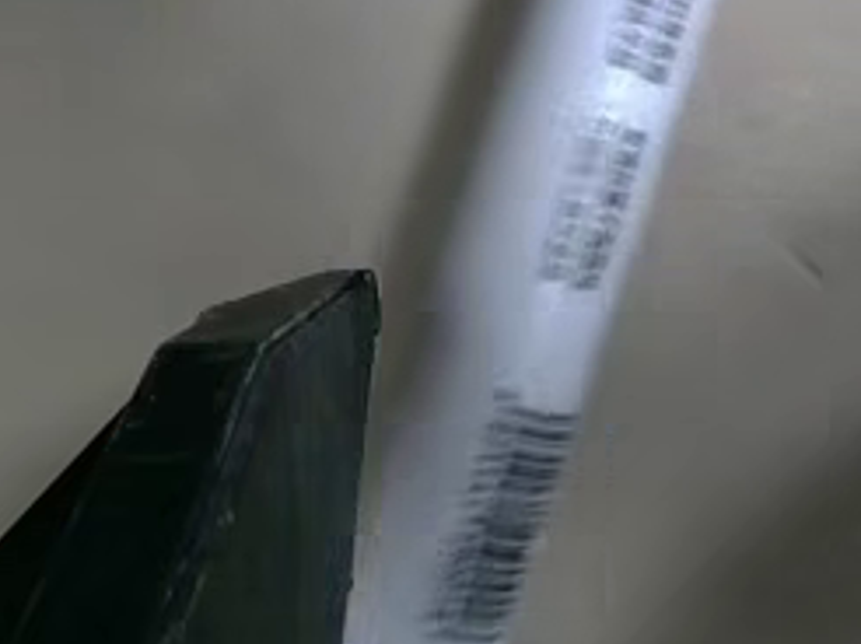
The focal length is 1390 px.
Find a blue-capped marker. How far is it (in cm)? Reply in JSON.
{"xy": [600, 92], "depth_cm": 10.8}
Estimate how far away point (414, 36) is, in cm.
12.2
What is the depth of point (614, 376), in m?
0.114
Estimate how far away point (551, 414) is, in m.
0.107
